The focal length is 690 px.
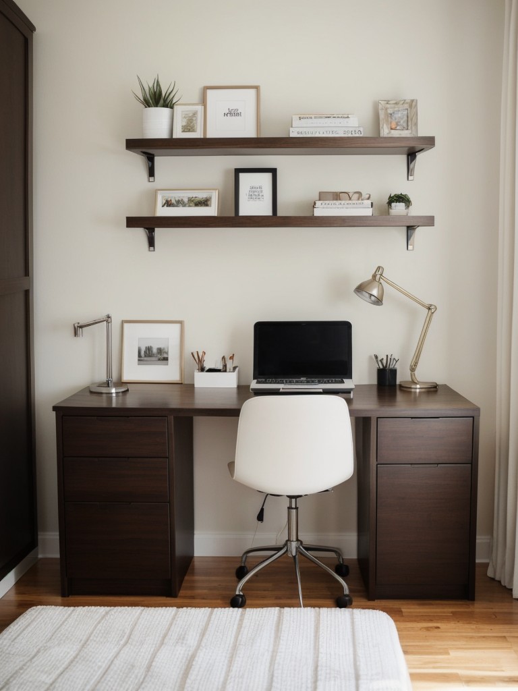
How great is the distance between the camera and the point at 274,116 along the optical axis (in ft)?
10.3

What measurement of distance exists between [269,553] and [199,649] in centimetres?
187

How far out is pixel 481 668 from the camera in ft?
7.79

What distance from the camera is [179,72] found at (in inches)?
124

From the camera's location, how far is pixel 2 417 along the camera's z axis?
9.55ft

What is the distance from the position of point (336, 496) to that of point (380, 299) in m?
0.99

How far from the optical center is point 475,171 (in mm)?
3125

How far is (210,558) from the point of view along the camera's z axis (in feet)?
10.8

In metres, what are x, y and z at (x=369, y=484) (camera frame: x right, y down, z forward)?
(0.45, 0.57, 2.80)

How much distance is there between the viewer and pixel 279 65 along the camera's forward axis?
312cm

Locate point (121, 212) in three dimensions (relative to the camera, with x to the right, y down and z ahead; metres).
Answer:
(-0.65, -0.63, 3.23)

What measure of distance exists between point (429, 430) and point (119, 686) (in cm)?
175

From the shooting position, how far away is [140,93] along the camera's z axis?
3168 millimetres

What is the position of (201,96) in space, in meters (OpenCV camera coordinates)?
(-0.26, -1.14, 3.14)

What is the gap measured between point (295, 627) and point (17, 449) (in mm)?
1902

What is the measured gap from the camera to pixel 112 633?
155cm

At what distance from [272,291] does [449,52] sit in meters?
1.33

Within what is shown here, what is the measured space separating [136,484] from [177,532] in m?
0.29
